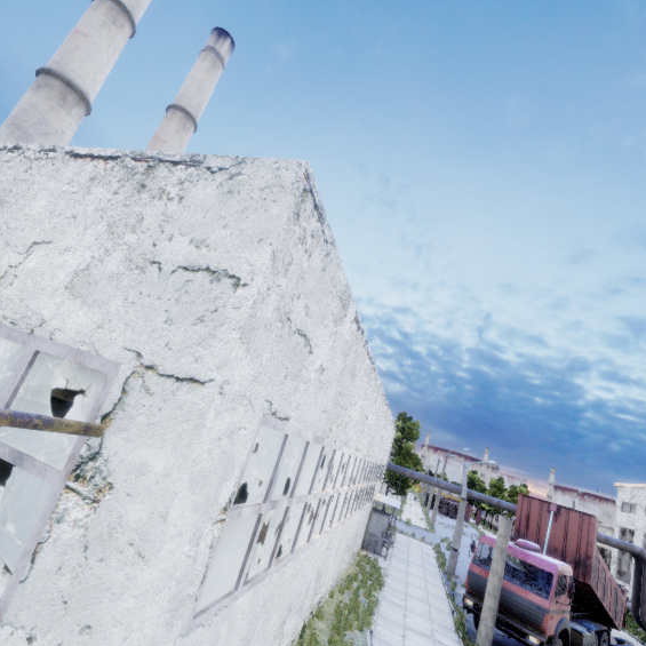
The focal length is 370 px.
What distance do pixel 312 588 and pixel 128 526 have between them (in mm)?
9001

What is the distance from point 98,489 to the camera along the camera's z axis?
3.30 meters

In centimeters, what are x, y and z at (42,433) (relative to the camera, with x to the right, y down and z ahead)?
(-793, 315, 993)

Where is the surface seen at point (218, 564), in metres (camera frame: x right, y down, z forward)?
(-3.67, 8.49, 12.38)

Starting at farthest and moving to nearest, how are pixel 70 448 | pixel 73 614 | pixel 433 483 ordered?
pixel 433 483, pixel 70 448, pixel 73 614

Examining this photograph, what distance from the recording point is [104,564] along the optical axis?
303 cm

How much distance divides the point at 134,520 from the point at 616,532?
5363 cm

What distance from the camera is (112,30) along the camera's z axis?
21024 millimetres

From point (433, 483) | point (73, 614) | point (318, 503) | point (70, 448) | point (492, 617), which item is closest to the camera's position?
point (73, 614)

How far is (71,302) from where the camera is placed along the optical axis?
4.28 m

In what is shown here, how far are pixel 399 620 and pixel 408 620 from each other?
52 cm

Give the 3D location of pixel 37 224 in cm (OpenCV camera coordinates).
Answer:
(-396, -135, 498)

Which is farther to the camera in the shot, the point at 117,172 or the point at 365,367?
the point at 365,367

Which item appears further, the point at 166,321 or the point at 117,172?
the point at 117,172

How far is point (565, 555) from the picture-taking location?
15.8 meters

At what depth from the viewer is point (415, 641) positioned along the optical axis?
11916mm

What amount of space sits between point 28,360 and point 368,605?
1470 cm

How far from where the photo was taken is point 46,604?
301 cm

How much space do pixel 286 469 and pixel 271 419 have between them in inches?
1015

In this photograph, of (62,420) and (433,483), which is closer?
(62,420)

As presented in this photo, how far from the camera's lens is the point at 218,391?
3444 mm

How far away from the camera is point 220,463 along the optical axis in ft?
12.3

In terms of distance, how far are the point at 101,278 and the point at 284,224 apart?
2.32 m
